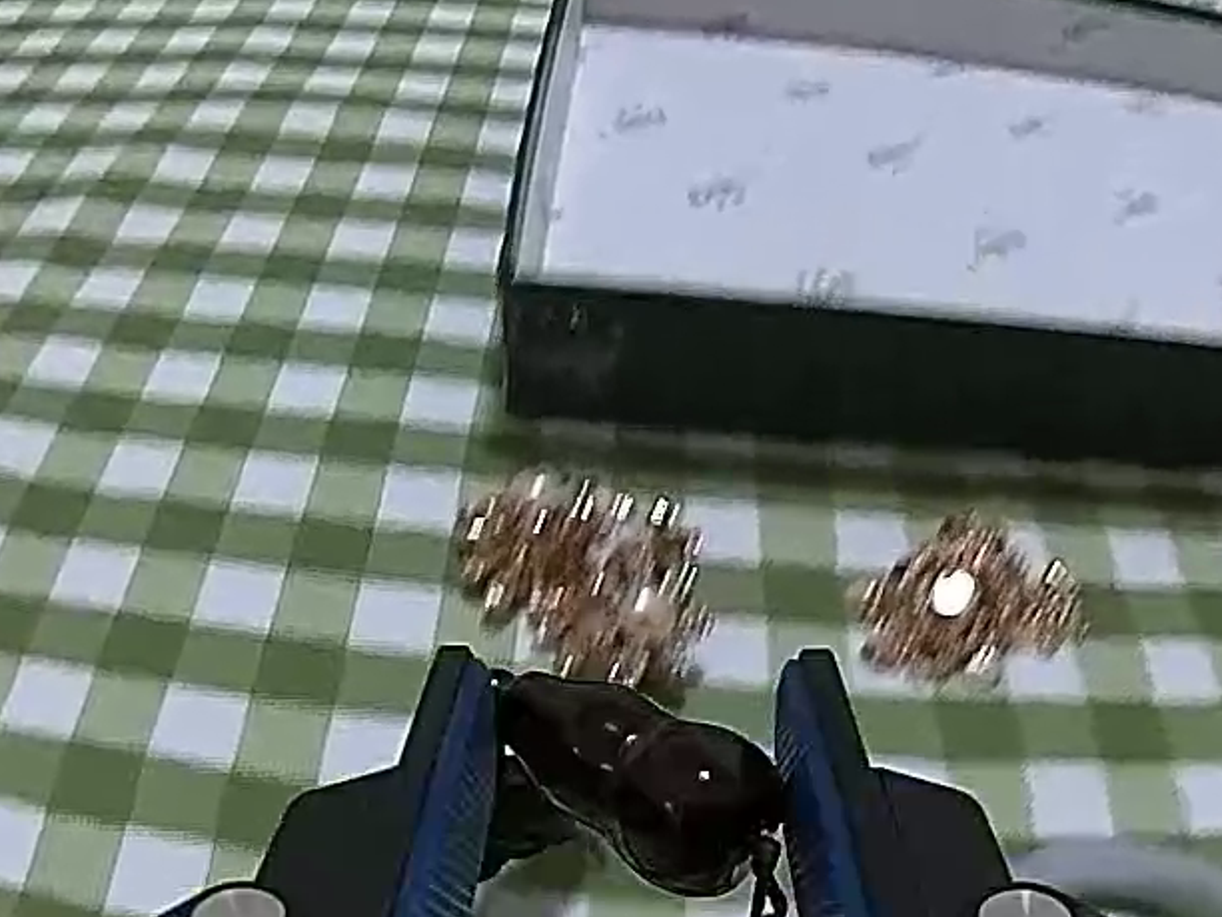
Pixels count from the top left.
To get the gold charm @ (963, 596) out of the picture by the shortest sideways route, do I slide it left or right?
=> right
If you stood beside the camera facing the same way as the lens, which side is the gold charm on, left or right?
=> right
